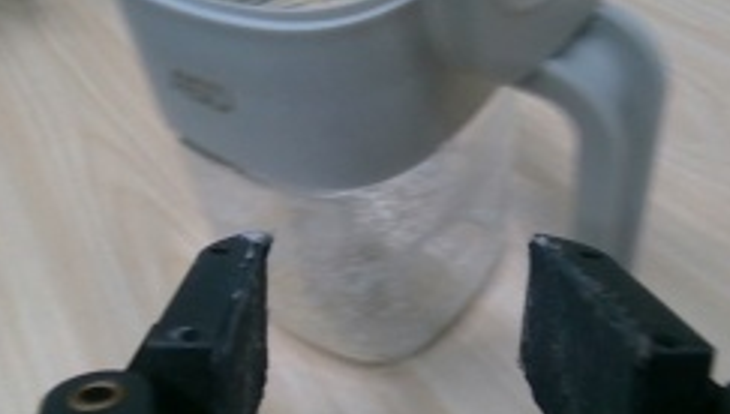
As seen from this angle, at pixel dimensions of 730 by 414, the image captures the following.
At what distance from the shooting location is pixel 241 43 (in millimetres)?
106

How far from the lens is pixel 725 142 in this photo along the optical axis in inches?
8.66

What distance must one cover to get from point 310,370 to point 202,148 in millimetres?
70

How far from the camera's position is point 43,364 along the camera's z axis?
7.22 inches

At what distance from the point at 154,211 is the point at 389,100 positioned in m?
0.135

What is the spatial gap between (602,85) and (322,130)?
0.046 metres

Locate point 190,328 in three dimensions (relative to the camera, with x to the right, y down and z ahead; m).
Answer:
(-0.020, 0.014, 0.073)

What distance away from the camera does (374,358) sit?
17.4cm

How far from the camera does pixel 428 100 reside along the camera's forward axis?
11.8 centimetres

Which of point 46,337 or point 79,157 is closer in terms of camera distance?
point 46,337

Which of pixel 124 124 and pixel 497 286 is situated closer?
pixel 497 286

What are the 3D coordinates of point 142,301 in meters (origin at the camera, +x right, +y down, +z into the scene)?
(-0.069, 0.029, 0.196)

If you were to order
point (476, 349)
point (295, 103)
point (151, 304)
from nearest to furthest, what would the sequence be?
point (295, 103) < point (476, 349) < point (151, 304)

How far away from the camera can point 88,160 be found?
0.808ft

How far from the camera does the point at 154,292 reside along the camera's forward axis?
198 millimetres

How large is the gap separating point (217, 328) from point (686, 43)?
244 mm

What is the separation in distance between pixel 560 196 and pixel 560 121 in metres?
0.037

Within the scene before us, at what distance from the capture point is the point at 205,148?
138mm

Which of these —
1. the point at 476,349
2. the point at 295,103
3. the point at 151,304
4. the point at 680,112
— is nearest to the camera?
the point at 295,103

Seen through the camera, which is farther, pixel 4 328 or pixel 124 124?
pixel 124 124

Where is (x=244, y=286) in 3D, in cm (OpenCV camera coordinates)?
(-1.6, 1.1, 8.5)

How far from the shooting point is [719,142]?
220 millimetres
